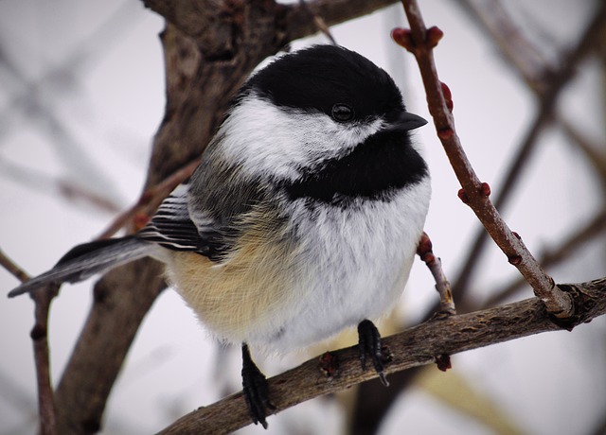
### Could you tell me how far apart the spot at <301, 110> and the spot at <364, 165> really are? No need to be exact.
Approximately 2 centimeters.

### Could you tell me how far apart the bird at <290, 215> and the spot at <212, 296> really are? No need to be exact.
Approximately 3 centimeters.

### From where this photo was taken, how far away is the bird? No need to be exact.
Approximately 22 centimeters.

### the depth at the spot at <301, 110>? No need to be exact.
Approximately 22 centimeters.

